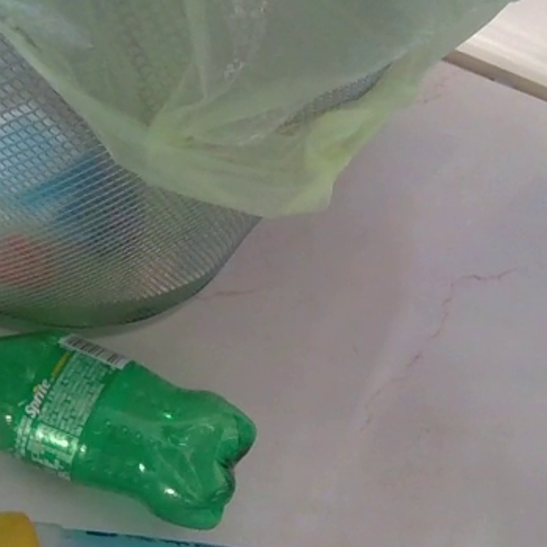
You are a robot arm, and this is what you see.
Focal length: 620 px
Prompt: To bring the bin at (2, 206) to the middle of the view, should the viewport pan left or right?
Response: left

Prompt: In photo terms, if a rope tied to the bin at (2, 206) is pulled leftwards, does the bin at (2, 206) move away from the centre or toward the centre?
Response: away from the centre

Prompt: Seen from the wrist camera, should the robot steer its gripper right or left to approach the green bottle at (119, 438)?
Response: left

